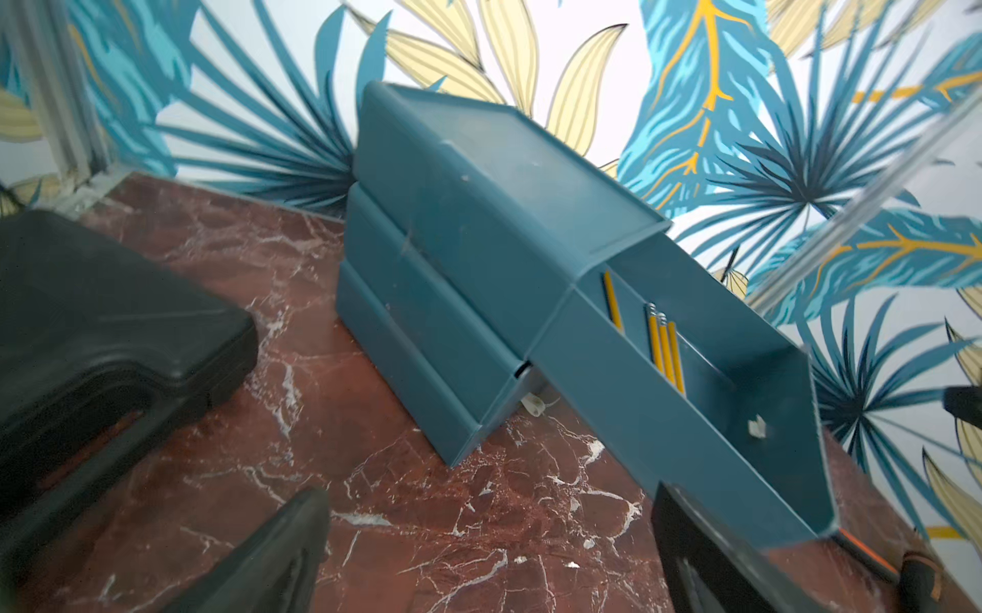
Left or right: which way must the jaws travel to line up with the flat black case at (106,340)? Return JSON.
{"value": "left"}

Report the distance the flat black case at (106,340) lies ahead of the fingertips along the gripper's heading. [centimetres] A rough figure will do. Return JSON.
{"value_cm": 12}

